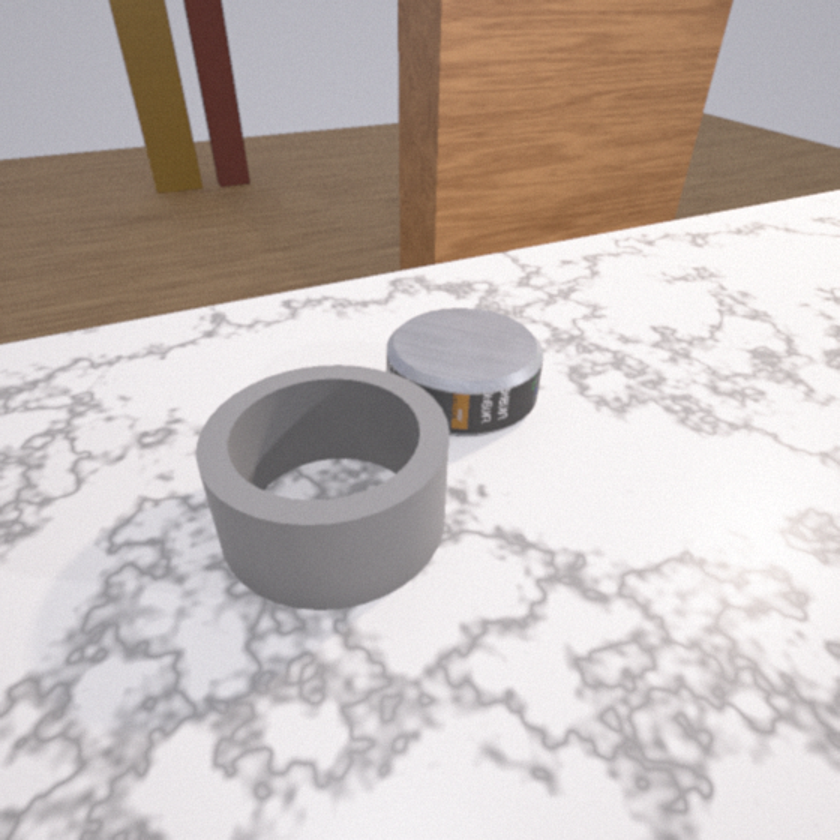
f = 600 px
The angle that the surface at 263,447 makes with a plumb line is 0 deg.
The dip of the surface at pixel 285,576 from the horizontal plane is 90 deg.
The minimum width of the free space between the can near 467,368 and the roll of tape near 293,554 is 2.1 cm.
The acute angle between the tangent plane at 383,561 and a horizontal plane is 90 deg.
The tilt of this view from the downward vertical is 52 deg.
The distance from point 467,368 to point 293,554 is 13.5 cm.
